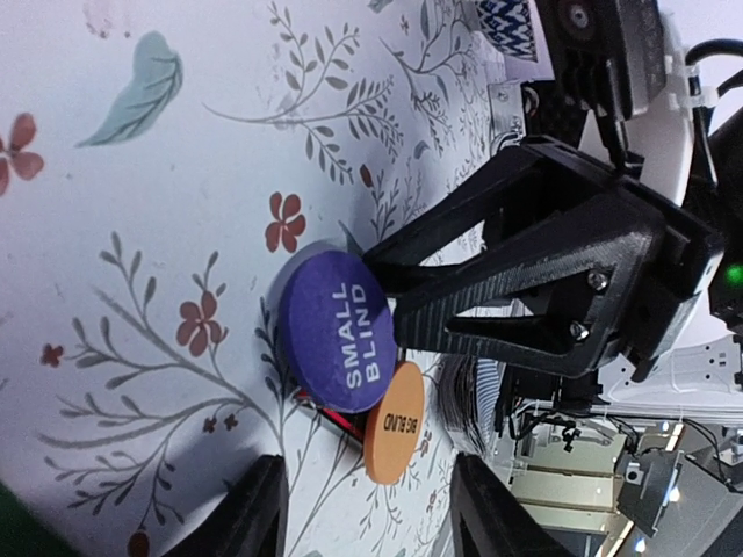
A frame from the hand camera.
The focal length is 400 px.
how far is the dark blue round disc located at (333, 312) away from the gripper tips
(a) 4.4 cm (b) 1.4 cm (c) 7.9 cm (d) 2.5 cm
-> (a) 4.4 cm
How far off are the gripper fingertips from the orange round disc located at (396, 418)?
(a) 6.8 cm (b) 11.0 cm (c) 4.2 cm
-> (c) 4.2 cm
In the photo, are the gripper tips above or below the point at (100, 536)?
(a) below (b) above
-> (b) above
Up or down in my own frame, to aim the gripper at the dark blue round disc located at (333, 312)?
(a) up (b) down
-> (a) up
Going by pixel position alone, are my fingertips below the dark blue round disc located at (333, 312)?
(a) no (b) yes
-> (b) yes
